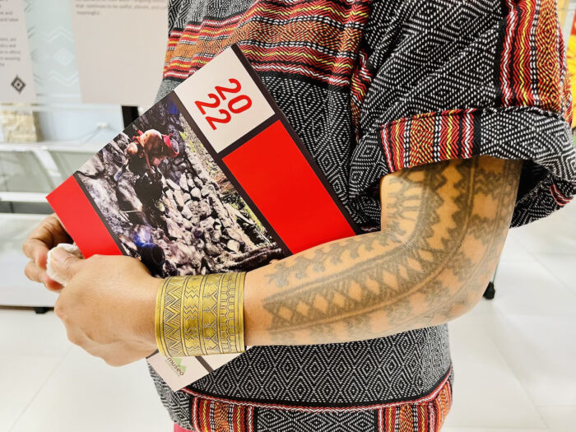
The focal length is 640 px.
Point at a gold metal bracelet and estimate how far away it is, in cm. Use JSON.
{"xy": [201, 315], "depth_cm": 51.7}
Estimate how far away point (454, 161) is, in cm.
46.9
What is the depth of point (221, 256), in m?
0.580
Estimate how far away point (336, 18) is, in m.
0.530
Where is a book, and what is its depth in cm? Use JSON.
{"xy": [202, 190], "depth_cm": 56.3}
